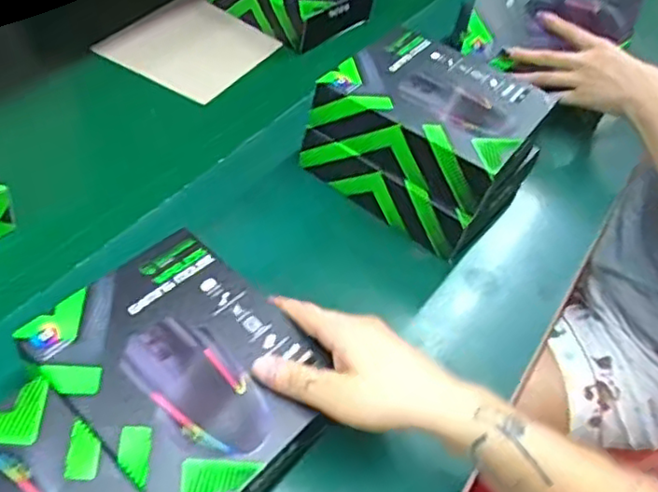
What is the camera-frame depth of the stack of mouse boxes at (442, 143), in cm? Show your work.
Opposite edges: (323, 75), (516, 194)
True span across the view ≈ 22.6 cm
Span in pixels = √((516 - 323)² + (194 - 75)²) = 227 px
Focal length ≈ 630 px
Depth = focal length · true span / span in pixels = 630 · 22.6 / 227 = 62.7 cm
